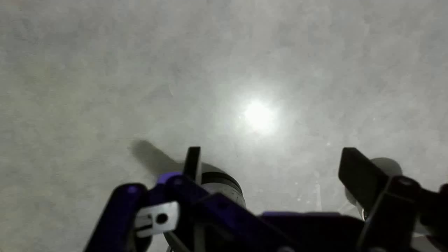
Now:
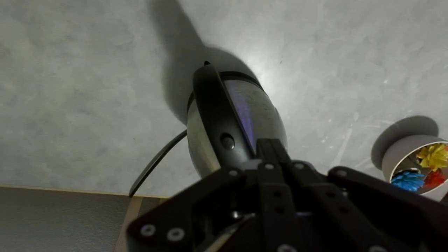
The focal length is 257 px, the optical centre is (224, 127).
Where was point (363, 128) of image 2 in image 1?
[328, 181]
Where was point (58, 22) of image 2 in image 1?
[79, 178]
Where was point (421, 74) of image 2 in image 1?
[356, 130]
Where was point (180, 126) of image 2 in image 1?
hidden
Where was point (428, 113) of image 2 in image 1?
[381, 154]
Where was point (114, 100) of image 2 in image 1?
hidden
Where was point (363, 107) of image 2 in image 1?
[320, 166]
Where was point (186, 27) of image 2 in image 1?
[161, 155]
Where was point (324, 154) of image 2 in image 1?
[305, 208]
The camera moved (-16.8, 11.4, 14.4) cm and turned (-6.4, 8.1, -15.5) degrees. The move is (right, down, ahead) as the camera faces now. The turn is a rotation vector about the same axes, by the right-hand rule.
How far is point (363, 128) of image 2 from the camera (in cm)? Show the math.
Same point in image 1: (328, 181)
Lens distortion: small
With the camera's turn undone = (328, 181) rotated by (6.4, -8.1, 15.5) degrees = (273, 170)
Parallax in x = 273 − 363 = -90 px
Pixels from centre = 273 − 224 = 49 px
Depth = (focal length × move right − pixels from centre × move ahead) / parallax = (257 × (-16.8) − 49 × 14.4) / (-90) = (-4317.6 − 705.6) / (-90) = -5023.2 / (-90) = 55.8 cm
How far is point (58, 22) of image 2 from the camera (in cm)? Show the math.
Same point in image 1: (79, 178)
Lens distortion: small
With the camera's turn undone = (79, 178) rotated by (6.4, -8.1, 15.5) degrees = (23, 103)
Parallax in y = 103 − 22 = 81 px
Pixels from centre = 103 − 127 = -24 px
Depth = (focal length × move down − pixels from centre × move ahead) / parallax = (257 × 11.4 − (-24) × 14.4) / 81 = (2929.8 − (-345.6)) / 81 = 3275.4 / 81 = 40.4 cm
